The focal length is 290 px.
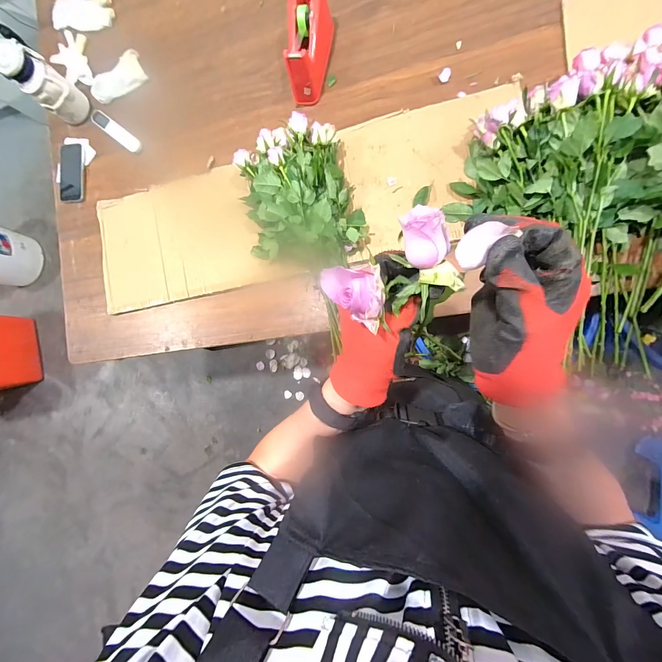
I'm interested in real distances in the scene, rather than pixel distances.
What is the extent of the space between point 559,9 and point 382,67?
37.6 centimetres

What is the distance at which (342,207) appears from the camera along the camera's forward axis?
0.632m

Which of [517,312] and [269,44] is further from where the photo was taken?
[269,44]

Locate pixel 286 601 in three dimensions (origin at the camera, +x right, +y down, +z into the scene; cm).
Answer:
(-2.8, 16.8, 17.9)

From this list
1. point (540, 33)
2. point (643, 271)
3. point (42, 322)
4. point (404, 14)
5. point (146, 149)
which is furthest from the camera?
point (42, 322)

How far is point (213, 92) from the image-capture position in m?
0.777

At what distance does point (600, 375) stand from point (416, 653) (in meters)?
1.491

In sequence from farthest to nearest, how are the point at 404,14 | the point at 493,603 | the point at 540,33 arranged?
the point at 404,14
the point at 540,33
the point at 493,603

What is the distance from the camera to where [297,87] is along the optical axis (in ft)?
2.213

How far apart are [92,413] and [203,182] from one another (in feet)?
5.219

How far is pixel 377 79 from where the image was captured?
2.253 ft

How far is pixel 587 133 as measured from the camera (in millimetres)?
452

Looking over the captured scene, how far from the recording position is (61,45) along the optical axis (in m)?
0.983

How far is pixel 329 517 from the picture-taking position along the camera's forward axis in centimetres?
21.9

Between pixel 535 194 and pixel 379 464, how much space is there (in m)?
0.522

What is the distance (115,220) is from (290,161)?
1.792ft

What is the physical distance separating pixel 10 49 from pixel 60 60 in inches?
11.25

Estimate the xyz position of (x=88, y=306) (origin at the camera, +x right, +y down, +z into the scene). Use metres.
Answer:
(-0.674, -0.067, 0.798)

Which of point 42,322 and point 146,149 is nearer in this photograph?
point 146,149

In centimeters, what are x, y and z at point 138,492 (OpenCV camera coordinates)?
(-108.5, 91.3, 162.5)

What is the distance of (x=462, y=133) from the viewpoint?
0.618 meters

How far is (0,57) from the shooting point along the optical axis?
0.755m

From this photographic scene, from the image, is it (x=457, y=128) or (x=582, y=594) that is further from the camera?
(x=457, y=128)
